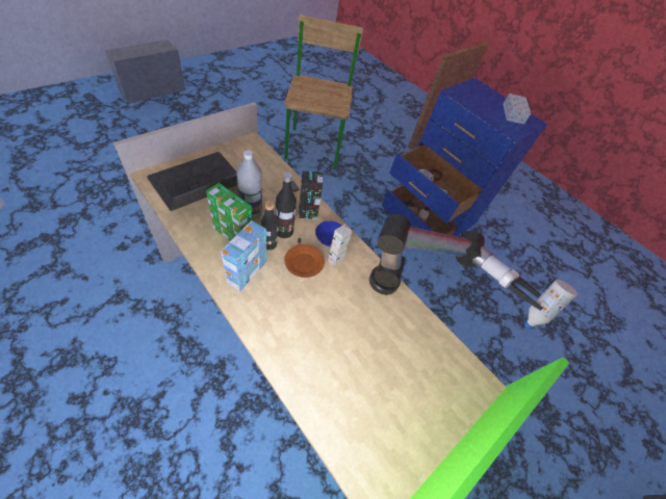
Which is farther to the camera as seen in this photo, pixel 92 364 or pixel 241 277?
pixel 92 364

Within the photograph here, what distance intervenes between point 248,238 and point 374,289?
0.502 metres

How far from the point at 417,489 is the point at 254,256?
843 millimetres

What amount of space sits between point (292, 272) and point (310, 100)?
1.568 metres

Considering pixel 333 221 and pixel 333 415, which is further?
pixel 333 221

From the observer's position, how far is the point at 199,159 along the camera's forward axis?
1.589m

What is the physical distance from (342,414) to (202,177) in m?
1.105

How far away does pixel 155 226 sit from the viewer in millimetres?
1795

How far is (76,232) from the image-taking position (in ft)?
6.799

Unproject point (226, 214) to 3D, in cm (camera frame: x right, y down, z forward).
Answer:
(-37.5, -12.3, 124.3)

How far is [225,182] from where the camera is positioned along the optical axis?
4.475 ft

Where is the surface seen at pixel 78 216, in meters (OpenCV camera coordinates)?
(-1.538, -0.198, 2.137)

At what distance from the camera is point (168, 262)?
204.4 cm

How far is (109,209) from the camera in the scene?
2202 millimetres

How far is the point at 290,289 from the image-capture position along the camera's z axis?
1283mm

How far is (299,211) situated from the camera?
1481mm

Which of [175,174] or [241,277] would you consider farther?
[175,174]
